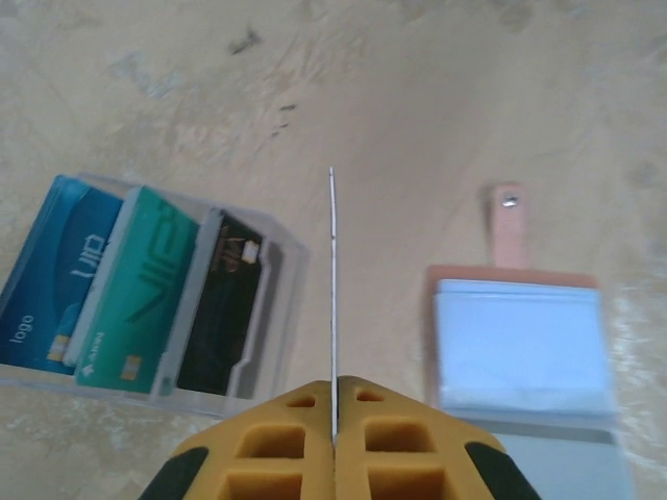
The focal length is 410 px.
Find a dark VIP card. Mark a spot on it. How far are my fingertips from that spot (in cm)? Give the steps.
Where the fingertips would meet: pixel (332, 395), depth ≈ 9.4 cm
Dark VIP card: pixel (219, 332), depth ≈ 19.9 cm
Ahead = object depth - fingertip depth = 19.9 - 9.4 = 10.5 cm
Right of the fingertips ≈ -5.5 cm
Down from the fingertips ≈ 0.8 cm
Straight-line distance = √(ahead² + right² + down²) = √(10.5² + (-5.5)² + 0.8²) = 11.9 cm
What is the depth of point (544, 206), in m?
0.272
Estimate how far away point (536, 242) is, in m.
0.262
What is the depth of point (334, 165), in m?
0.282
